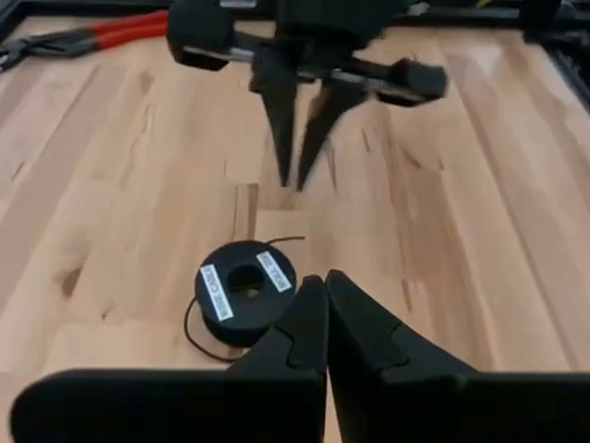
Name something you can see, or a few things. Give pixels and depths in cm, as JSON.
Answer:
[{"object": "coil", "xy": [245, 289], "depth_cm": 27.0}]

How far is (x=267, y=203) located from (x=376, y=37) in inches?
7.09

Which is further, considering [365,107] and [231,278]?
[365,107]

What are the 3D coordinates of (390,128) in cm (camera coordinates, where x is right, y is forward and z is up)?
(10.3, 43.5, 10.1)

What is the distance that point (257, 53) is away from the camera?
0.828 feet

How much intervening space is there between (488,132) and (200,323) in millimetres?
360

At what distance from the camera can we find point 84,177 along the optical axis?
14.70 inches

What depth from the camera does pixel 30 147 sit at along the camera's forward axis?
0.398 metres

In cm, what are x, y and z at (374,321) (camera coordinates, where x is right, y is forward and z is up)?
(1.5, 7.6, -1.9)

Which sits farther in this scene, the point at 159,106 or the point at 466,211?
the point at 159,106

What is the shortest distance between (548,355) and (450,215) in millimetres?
132

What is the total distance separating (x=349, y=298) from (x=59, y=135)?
16.84 inches

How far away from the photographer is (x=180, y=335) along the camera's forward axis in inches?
11.03

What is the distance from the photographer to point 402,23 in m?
0.587

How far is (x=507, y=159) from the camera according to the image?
0.410 metres

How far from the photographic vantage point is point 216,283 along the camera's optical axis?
26.7cm

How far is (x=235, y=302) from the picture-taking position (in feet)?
0.852

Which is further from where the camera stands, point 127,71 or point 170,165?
point 127,71
